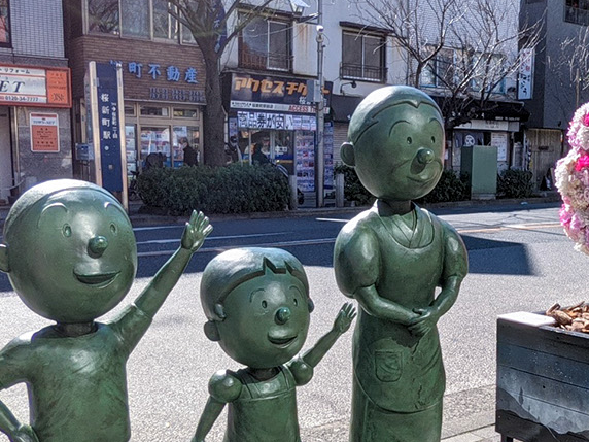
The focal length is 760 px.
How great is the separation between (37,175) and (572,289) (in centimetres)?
1485

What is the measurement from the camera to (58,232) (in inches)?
93.2

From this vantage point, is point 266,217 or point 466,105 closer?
point 266,217

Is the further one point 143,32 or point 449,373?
point 143,32

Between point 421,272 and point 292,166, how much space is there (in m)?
21.5

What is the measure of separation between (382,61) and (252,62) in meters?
5.42

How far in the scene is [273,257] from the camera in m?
2.84

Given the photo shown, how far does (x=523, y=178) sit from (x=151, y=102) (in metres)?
13.6

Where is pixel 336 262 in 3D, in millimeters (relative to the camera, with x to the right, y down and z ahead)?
(183, 180, 3279)

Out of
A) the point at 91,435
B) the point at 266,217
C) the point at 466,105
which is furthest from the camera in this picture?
the point at 466,105

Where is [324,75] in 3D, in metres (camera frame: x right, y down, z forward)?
(1.04, -4.77, 25.43)

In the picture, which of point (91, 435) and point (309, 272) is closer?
point (91, 435)

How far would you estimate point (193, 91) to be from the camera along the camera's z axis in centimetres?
2245

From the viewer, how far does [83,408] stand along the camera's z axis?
2.45 metres

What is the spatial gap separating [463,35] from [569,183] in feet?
80.6

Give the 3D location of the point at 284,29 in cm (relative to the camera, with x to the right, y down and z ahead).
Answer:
(-27, -602, 2445)

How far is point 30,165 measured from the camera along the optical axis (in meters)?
20.4

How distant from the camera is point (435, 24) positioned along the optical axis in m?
27.9

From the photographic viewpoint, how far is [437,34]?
2792 cm

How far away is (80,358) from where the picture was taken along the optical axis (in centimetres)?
246

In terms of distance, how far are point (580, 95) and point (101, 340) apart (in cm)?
3162

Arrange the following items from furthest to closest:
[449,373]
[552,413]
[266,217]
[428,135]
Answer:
[266,217], [449,373], [552,413], [428,135]

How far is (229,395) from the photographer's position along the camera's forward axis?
2.78 meters
